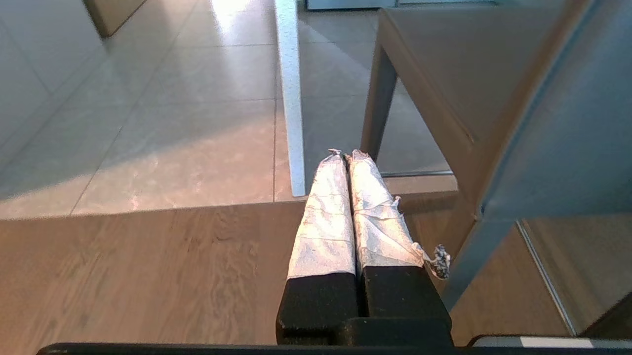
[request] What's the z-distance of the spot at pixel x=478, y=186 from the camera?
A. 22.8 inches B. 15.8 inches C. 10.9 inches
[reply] C
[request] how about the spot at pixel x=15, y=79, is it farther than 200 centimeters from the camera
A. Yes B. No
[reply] B
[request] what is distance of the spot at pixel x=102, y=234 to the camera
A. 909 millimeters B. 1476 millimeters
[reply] A
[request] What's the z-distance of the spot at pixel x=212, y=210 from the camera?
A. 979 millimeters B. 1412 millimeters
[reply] A
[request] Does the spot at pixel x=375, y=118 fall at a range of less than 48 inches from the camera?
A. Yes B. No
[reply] A
